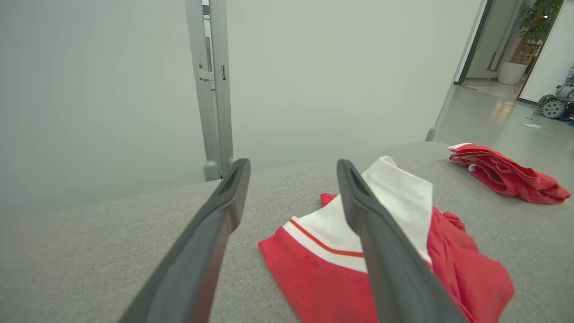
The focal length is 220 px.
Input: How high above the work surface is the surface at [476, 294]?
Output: It's 79 millimetres up.
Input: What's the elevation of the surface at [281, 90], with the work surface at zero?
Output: Its height is 89 millimetres.
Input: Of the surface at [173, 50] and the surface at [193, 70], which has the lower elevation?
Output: The surface at [193, 70] is lower.
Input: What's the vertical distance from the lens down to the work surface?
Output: The camera is at 196 millimetres.
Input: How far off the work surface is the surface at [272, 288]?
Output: Its height is 0 millimetres.
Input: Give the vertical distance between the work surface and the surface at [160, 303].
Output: It's 140 millimetres up.
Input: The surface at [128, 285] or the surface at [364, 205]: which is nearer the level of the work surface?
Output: It's the surface at [128, 285].
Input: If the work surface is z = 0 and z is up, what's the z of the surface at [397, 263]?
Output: It's 145 millimetres up.
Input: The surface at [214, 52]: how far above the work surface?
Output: Its height is 181 millimetres.
